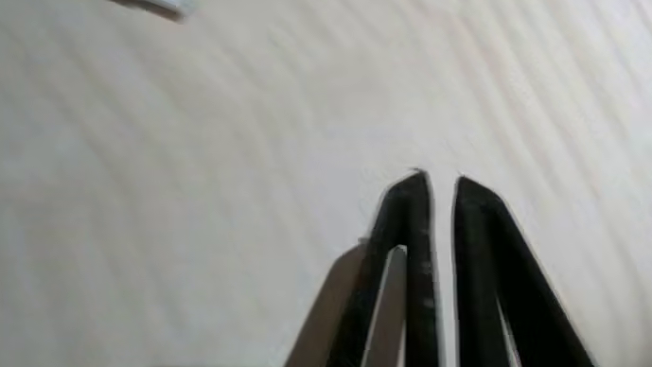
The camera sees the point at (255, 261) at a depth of 16 cm.
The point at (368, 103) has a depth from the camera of 17 cm.
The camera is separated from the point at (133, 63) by 17 cm.
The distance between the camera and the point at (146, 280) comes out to 15 cm.
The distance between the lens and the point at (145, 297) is 15 cm.
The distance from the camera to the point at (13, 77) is 17 cm.
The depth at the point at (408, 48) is 18 cm.
